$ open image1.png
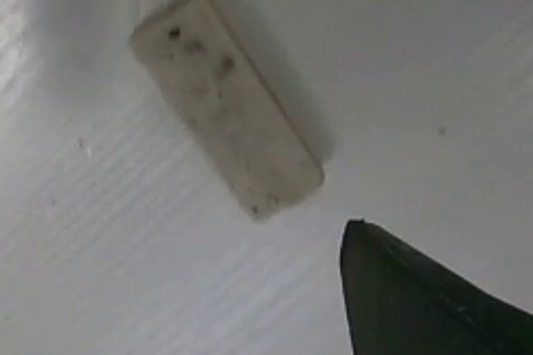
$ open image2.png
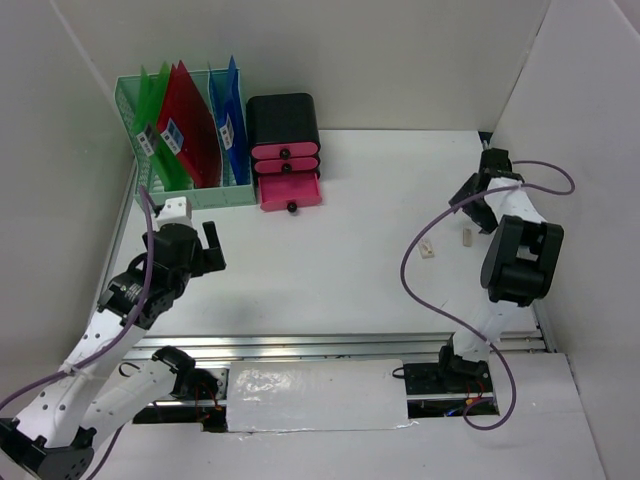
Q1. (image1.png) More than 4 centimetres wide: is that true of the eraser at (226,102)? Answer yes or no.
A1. no

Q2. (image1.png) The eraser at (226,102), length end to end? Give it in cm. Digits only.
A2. 5.7

